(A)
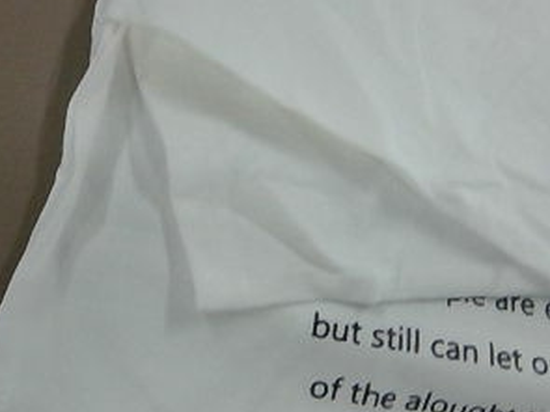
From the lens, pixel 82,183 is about 11.7 in away.
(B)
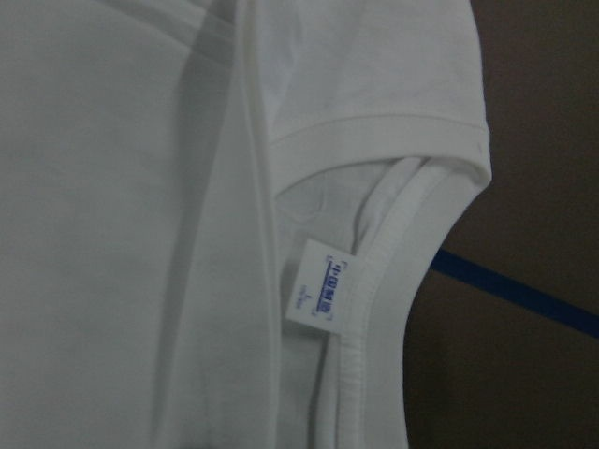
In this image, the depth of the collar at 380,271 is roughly 6.8 in.
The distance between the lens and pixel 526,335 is 7.3 in.
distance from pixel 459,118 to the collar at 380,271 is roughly 3.3 in
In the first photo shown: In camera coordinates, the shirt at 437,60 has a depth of 13.4 in.
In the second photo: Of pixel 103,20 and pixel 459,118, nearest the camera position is pixel 103,20.
